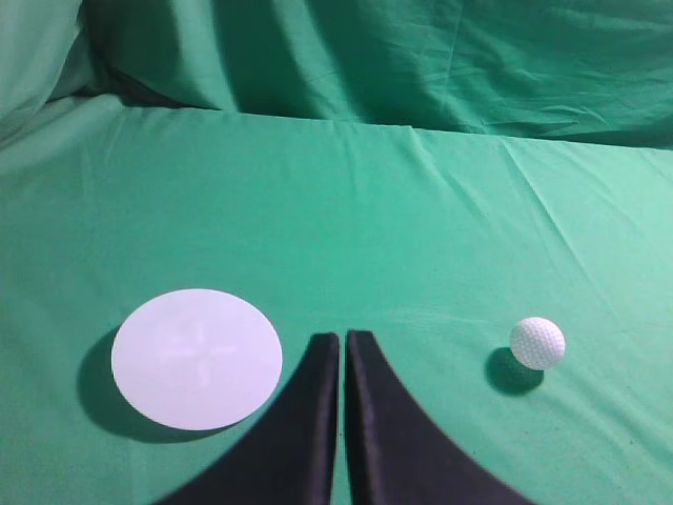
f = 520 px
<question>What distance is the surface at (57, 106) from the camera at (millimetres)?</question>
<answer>Roughly 616 mm.</answer>
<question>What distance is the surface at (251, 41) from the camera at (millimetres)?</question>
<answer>Roughly 652 mm.</answer>
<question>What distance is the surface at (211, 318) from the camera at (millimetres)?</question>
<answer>Roughly 397 mm.</answer>
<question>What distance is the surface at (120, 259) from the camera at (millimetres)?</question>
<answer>Roughly 444 mm.</answer>
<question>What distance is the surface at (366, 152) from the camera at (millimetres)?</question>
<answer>Roughly 653 mm.</answer>
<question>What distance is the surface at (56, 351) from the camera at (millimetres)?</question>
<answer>Roughly 364 mm.</answer>
